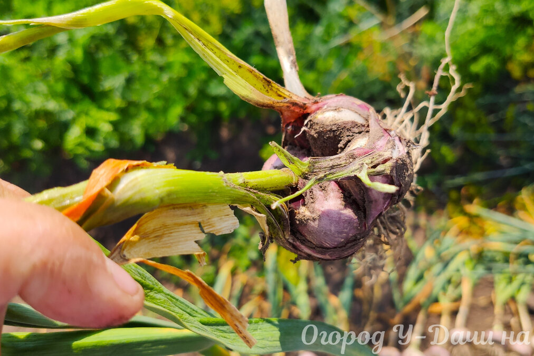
For the wilted plant leaf at (x=174, y=231), the width is 0.6 inches.
Along the camera's viewing axis, the wilted plant leaf at (x=174, y=231) is 4.8 inches out.
From the sunlit leaf blade at (x=225, y=334) to the wilted plant leaf at (x=174, y=231) it is 1.7 inches.
